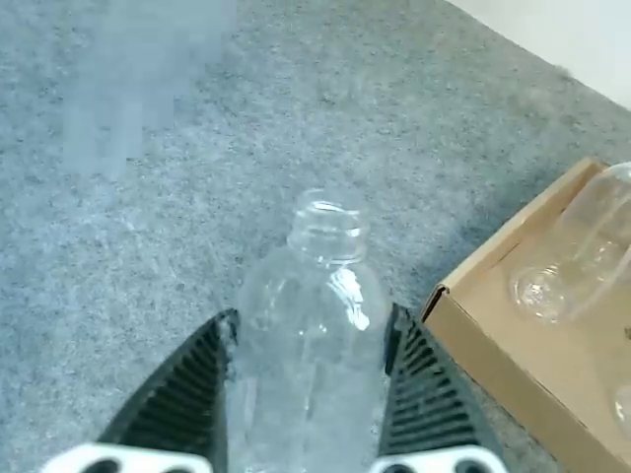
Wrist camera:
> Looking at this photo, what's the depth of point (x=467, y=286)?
roughly 9.4 inches
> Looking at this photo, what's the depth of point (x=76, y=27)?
roughly 14.6 inches
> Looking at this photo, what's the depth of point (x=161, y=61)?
roughly 14.0 inches
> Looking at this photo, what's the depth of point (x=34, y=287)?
roughly 9.0 inches
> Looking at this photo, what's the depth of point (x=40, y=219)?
roughly 10.0 inches
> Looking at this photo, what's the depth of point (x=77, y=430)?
roughly 7.5 inches
